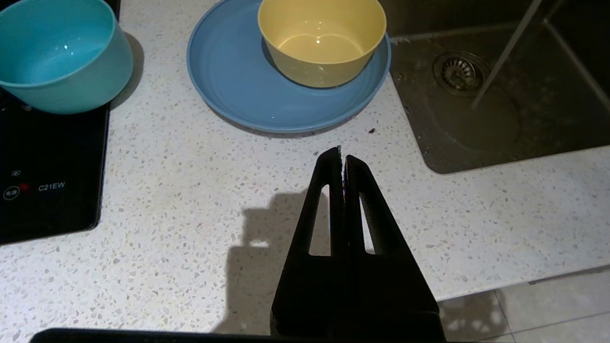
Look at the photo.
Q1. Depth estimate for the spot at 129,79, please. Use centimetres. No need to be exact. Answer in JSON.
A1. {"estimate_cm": 32}

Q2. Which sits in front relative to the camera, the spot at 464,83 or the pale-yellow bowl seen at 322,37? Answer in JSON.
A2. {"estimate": "pale-yellow bowl seen at 322,37"}

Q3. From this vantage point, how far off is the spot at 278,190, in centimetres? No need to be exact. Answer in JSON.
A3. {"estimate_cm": 28}

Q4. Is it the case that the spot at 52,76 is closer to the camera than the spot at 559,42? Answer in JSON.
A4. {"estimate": true}

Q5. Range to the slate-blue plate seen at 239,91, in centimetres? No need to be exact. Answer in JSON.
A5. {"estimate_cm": 31}

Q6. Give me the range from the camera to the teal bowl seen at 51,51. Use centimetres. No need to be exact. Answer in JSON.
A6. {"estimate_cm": 32}

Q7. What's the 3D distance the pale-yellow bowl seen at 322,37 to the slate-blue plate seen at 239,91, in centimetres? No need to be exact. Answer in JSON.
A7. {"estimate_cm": 11}

